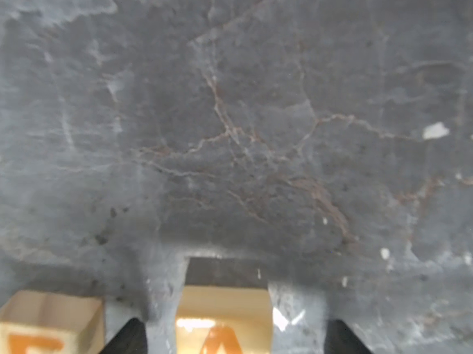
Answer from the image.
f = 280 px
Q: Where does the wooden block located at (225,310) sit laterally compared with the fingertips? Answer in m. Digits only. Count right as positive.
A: -0.005
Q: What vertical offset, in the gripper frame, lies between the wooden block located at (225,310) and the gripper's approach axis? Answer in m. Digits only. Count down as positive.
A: -0.014
